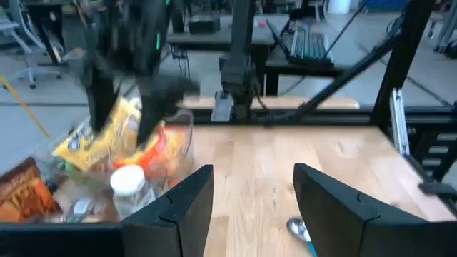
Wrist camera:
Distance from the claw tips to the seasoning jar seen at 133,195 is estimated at 0.261 m.
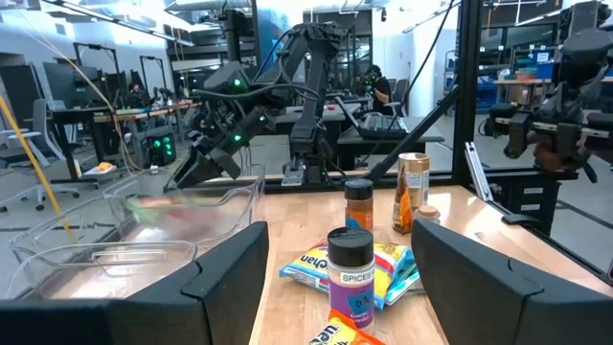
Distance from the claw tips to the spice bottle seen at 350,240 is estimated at 0.190 m.
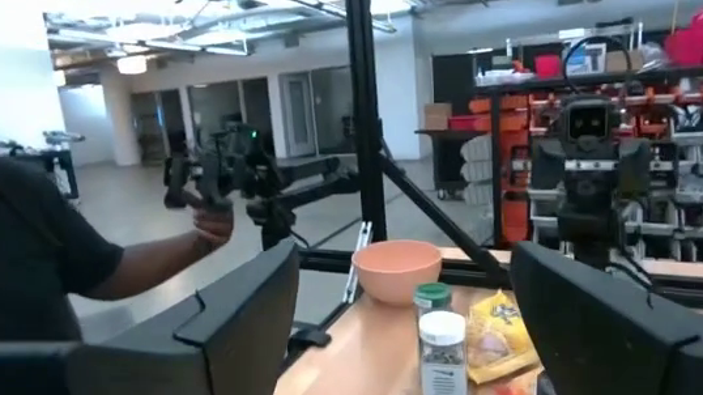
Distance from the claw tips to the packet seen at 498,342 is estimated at 0.430 m.
